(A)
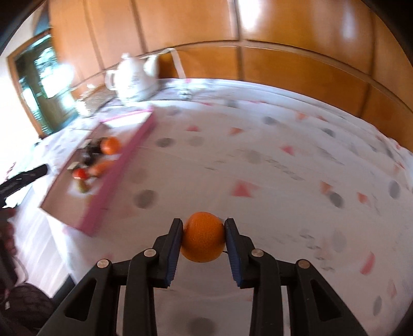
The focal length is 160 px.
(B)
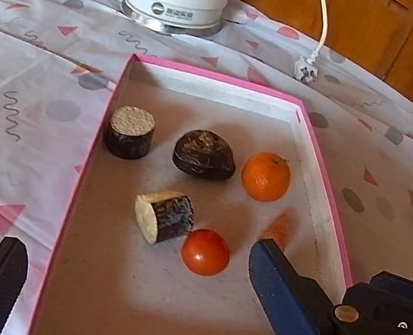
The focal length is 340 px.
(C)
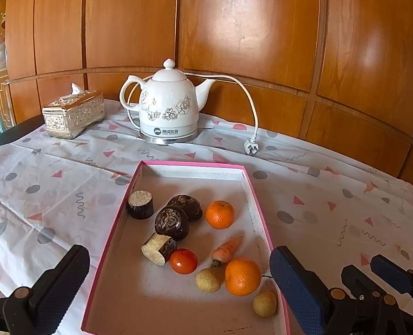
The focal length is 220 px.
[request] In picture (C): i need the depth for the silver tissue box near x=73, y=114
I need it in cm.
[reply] Approximately 48.9 centimeters
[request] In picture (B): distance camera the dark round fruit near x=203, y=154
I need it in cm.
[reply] Approximately 25.6 centimeters
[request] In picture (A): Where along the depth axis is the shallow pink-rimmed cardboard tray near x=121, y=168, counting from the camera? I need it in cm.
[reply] Approximately 24.6 centimeters
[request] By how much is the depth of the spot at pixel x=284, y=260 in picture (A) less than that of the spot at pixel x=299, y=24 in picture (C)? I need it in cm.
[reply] 28.2 centimeters
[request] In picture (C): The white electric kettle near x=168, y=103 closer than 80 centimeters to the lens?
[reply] Yes
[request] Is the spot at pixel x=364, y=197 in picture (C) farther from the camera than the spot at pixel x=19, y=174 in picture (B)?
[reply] Yes
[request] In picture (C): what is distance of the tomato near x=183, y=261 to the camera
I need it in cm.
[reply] Approximately 21.2 centimeters
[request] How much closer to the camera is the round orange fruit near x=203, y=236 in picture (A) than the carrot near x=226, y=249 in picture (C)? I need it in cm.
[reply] 13.0 centimeters
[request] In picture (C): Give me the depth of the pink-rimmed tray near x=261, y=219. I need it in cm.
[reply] Approximately 27.4 centimeters
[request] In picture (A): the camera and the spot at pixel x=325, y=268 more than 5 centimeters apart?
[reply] Yes
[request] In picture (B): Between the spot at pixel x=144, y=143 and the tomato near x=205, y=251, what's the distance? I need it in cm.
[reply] Approximately 9.9 centimeters
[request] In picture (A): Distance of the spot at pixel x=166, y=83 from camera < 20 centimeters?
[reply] No
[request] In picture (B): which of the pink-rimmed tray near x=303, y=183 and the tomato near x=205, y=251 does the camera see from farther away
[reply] The pink-rimmed tray
